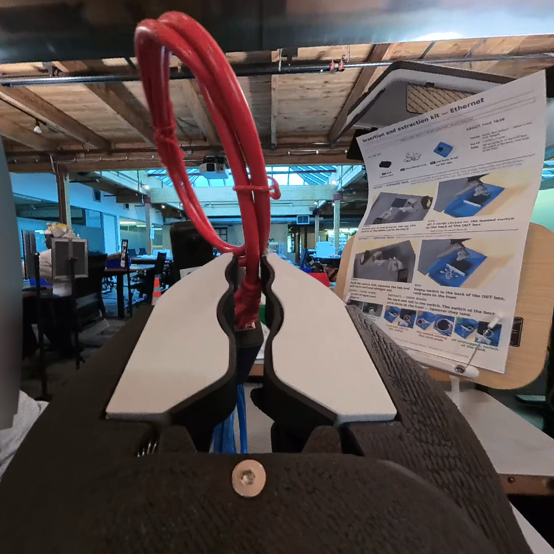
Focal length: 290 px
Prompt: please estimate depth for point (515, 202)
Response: Around 47 centimeters

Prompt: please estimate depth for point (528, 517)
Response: Around 46 centimeters

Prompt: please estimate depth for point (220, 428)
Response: Around 22 centimeters

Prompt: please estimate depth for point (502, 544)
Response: Around 5 centimeters

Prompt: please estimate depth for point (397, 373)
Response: Around 8 centimeters

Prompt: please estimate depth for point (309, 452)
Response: Around 6 centimeters

